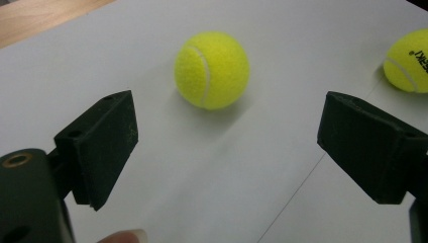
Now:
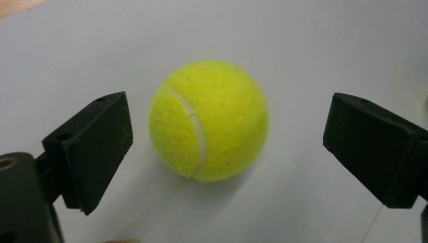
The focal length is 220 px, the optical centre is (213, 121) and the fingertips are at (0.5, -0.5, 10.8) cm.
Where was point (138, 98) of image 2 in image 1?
[159, 72]
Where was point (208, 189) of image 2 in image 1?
[213, 117]
